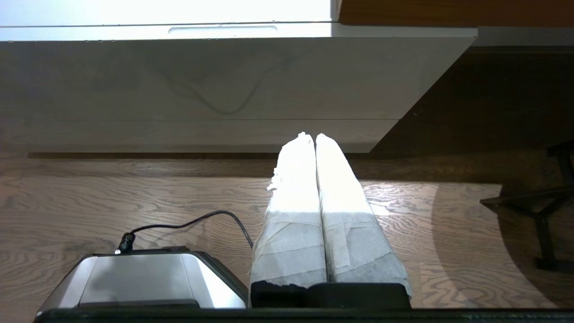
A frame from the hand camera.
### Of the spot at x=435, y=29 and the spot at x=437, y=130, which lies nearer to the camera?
the spot at x=435, y=29

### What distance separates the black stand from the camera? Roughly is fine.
84 centimetres

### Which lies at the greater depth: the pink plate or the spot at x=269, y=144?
not in view

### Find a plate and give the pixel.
not in the image

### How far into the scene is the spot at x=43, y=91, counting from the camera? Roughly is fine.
44 centimetres

